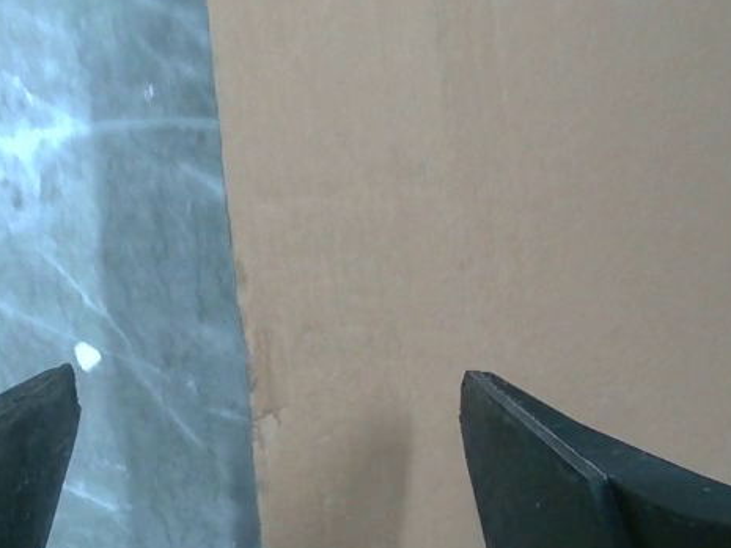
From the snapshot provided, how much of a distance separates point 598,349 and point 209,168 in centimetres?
15.4

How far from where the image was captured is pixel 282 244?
169 millimetres

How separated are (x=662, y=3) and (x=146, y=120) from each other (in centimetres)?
17.8

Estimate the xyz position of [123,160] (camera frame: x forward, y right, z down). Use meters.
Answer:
(0.256, -0.093, -0.043)

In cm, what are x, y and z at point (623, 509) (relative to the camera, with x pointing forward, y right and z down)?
(8.0, 2.9, 2.7)

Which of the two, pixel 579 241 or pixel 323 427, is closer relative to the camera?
pixel 323 427

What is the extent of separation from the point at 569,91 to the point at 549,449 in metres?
0.13

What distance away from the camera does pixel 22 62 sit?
0.25m

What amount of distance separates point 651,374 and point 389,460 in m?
0.08

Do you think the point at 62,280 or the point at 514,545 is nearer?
the point at 514,545

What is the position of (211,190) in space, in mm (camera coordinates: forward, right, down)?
(261, -60, -32)

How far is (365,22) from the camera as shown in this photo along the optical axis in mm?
180

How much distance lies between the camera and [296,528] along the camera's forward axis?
0.535 ft

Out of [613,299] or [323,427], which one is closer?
[323,427]

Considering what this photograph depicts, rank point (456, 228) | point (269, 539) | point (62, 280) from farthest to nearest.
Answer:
point (62, 280), point (456, 228), point (269, 539)

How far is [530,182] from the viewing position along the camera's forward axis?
192 millimetres

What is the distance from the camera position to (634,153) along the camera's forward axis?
20.6 centimetres

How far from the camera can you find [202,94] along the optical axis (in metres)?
0.26

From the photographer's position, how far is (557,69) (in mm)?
199

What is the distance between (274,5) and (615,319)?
0.412 feet

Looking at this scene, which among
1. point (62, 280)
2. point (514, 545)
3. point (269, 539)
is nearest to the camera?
point (514, 545)

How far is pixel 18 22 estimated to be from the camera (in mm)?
252
